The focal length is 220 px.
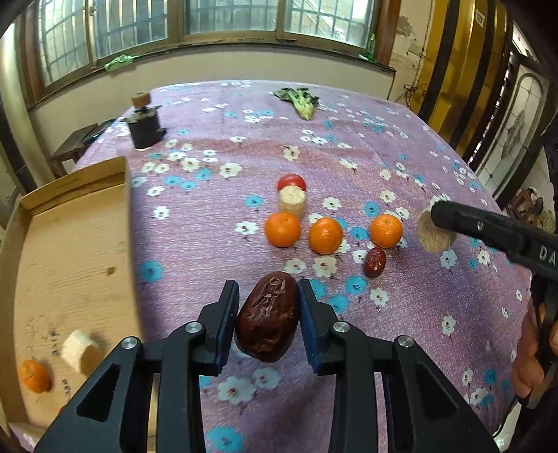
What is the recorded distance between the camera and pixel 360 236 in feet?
0.741

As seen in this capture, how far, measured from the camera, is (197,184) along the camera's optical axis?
250 millimetres

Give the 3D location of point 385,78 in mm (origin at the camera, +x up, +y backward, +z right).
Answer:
(986, -1093, 726)

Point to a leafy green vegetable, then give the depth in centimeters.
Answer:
(299,100), 42.5 centimeters

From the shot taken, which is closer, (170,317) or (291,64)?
(170,317)

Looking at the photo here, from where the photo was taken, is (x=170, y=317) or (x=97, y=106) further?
(x=97, y=106)

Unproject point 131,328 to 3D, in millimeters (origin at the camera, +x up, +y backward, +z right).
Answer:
(-83, -134, -119)

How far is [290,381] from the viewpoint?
130 millimetres

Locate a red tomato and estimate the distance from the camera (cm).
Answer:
(292,182), 23.3 cm

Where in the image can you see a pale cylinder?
(81, 352)

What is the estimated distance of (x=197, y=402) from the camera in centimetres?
4.6

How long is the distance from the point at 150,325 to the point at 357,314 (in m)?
0.173

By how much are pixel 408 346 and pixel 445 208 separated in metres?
0.101

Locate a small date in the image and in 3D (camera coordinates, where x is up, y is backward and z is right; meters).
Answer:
(375, 262), at (-0.033, -0.186, 0.089)

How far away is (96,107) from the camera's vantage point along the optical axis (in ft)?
3.041

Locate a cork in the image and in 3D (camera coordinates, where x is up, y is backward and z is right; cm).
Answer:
[141,100], at (20.4, -25.6, -21.7)

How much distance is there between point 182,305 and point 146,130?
0.943 ft

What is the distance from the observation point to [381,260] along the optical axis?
0.187 metres

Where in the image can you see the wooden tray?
[65,245]

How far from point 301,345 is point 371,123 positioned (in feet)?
1.643

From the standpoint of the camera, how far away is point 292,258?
0.200m

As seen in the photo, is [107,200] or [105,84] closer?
[107,200]

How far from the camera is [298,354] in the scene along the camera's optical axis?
14.5 centimetres
